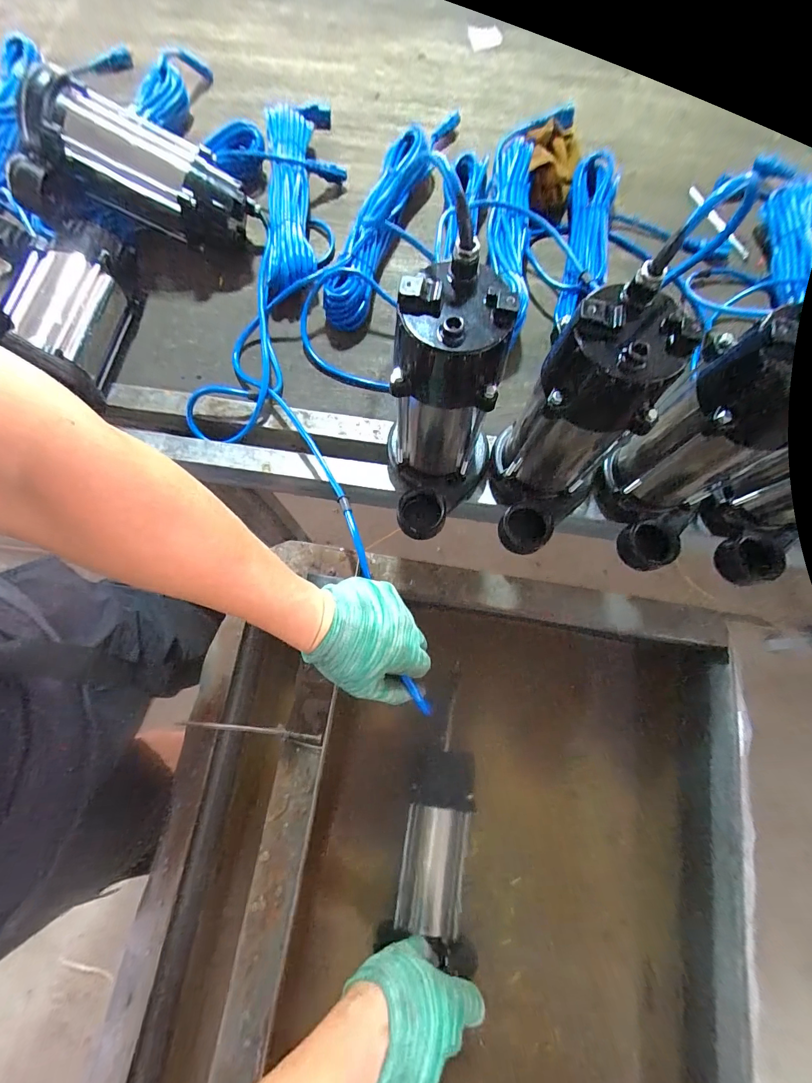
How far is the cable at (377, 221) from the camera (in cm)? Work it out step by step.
Endpoints: (456, 112), (352, 333)
Actual span ≈ 35.3 cm
Span in pixels = √((456 - 352)² + (333 - 112)²) = 244 px
Focal length ≈ 400 px
Depth = focal length × actual span / span in pixels = 400 × 35.3 / 244 = 57.9 cm
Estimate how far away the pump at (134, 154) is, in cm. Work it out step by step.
Endpoints: (22, 86), (262, 219)
Actual span ≈ 36.0 cm
Span in pixels = √((262 - 22)² + (219 - 86)²) = 274 px
Depth = focal length × actual span / span in pixels = 400 × 36.0 / 274 = 52.6 cm
